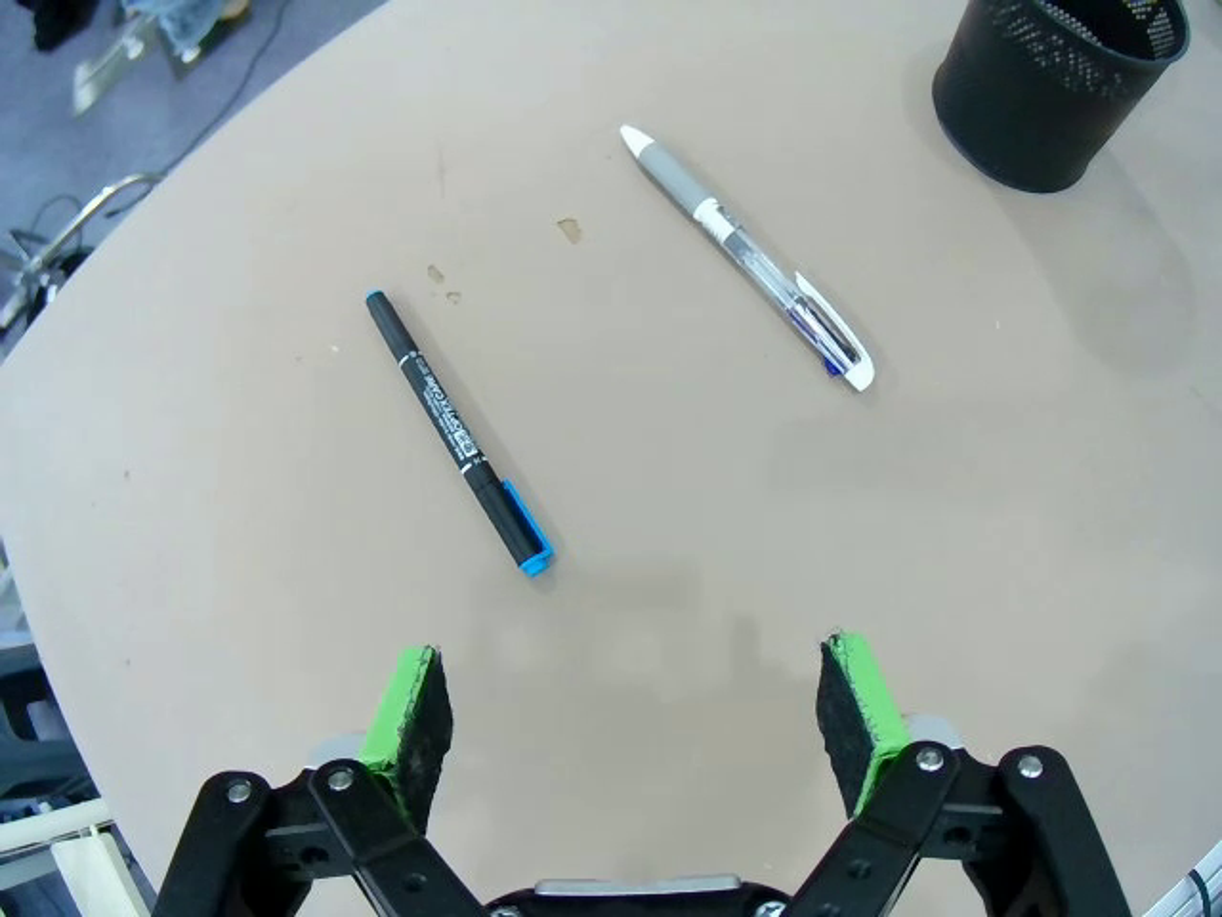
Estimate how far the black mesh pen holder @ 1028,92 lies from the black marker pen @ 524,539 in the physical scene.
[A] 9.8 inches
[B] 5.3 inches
A
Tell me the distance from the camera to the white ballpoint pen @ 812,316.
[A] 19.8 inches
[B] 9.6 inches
B
